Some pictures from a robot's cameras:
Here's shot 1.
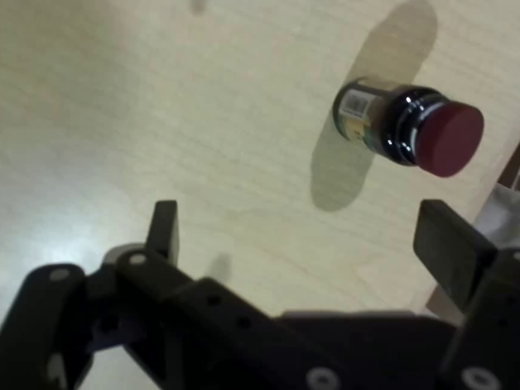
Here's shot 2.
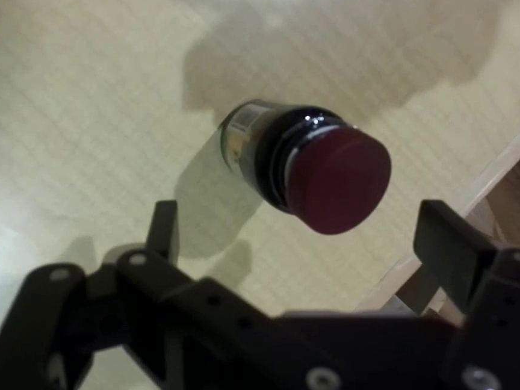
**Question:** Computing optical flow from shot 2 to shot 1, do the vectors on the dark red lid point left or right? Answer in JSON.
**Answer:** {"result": "right"}

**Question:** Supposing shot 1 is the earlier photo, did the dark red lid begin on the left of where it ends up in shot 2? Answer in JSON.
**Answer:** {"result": "no"}

